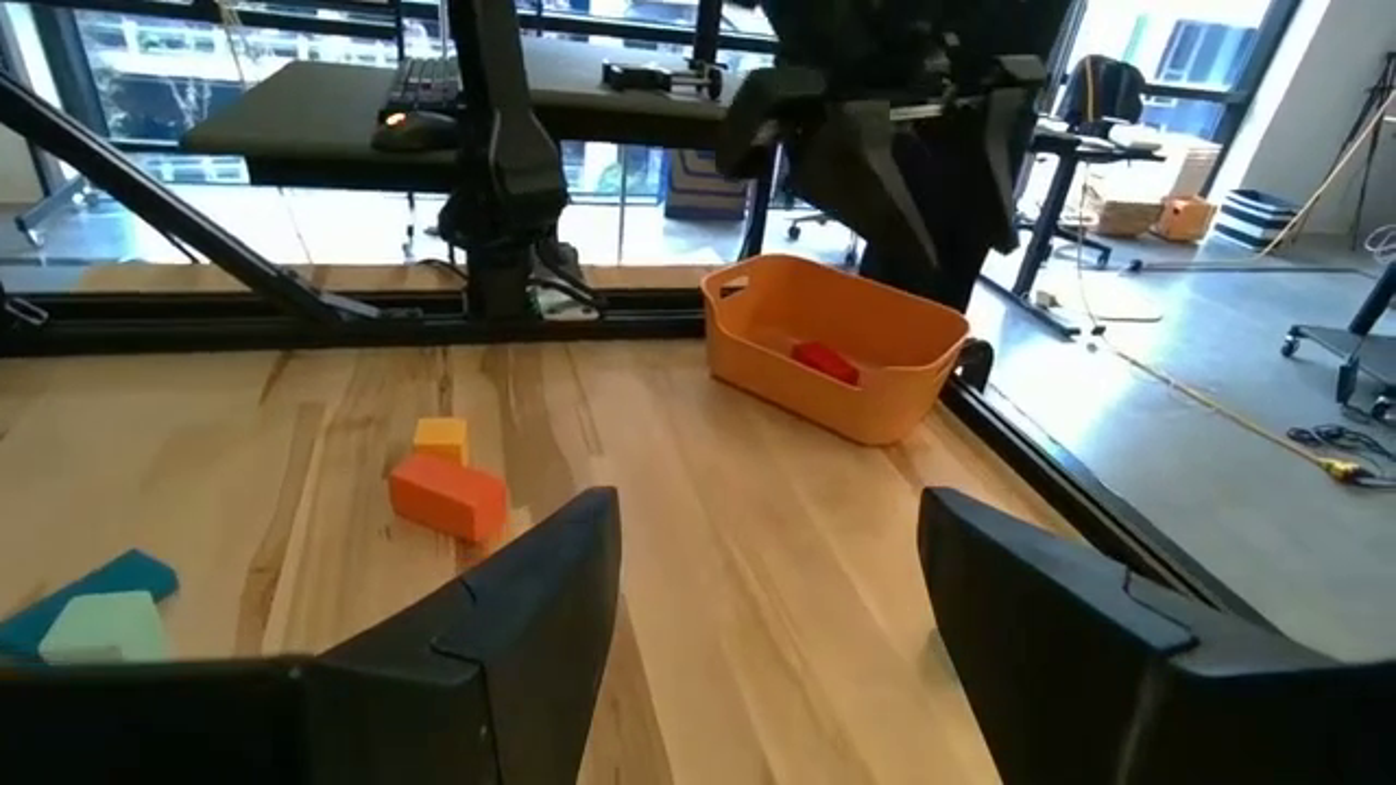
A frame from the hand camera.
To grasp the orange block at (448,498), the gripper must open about 3.7cm.
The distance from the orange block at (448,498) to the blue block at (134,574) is 14.6cm.
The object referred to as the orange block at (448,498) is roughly 6.9cm long.
